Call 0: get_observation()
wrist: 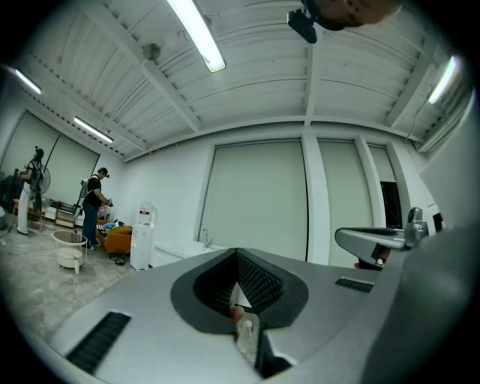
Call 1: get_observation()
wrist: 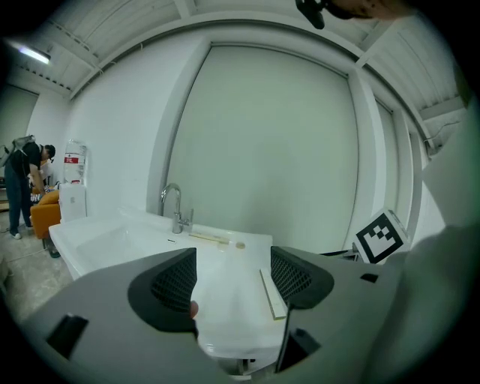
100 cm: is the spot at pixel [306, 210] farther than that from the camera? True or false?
False
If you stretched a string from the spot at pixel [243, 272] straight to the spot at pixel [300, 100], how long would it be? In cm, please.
116
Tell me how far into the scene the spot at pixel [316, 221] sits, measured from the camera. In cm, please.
72
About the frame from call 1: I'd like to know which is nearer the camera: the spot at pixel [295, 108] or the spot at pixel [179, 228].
spot at pixel [179, 228]
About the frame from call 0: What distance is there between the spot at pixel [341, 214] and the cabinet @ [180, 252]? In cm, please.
199
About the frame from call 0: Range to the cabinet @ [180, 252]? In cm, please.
97
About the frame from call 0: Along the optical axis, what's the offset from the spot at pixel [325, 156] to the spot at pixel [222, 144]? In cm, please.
58
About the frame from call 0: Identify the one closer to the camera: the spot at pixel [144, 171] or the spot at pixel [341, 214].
spot at pixel [341, 214]
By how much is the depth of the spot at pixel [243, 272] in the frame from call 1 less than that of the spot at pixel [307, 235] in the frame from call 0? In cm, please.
89
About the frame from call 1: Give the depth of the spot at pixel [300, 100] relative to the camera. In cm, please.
67
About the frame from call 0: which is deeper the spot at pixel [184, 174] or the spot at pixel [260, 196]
spot at pixel [184, 174]
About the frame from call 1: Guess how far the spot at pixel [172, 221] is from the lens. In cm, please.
53
